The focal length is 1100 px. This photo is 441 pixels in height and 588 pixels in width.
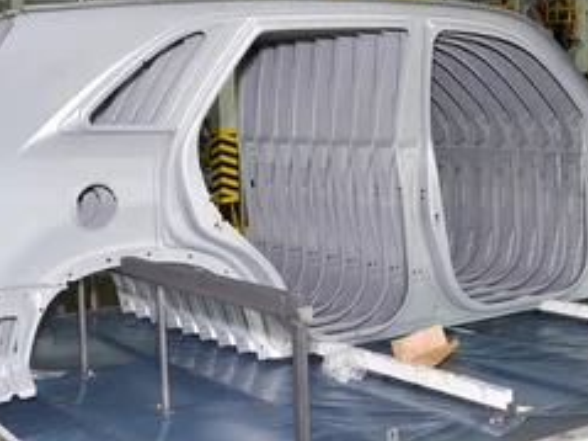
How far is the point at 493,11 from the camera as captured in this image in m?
4.70

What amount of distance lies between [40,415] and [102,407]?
22cm

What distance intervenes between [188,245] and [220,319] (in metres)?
0.96

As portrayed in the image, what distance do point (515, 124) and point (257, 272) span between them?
6.70ft

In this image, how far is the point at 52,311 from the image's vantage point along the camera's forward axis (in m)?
5.96

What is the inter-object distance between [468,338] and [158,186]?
1810mm

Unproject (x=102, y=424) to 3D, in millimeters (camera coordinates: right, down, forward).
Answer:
(-670, 713, 3839)

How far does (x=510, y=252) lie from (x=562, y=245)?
1.04 ft

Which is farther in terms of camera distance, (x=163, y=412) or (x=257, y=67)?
(x=257, y=67)

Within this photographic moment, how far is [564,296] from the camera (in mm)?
5220

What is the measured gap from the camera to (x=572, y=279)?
208 inches

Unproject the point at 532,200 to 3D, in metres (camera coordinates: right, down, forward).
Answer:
(1.19, -0.10, 5.47)

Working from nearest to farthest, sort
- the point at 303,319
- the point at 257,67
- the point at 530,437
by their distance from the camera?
the point at 303,319
the point at 530,437
the point at 257,67

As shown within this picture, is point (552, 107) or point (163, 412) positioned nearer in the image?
point (163, 412)

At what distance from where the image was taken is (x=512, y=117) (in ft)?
17.9

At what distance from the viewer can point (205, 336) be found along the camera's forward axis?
4864 millimetres

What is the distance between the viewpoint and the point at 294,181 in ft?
17.0

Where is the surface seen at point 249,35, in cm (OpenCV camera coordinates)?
(-16, -66, 391)

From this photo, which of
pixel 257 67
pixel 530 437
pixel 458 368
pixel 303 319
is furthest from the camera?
pixel 257 67

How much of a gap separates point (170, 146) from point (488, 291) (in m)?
2.03

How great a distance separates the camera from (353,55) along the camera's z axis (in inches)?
190

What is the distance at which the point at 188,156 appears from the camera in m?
3.82

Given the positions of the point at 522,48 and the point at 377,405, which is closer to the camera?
the point at 377,405
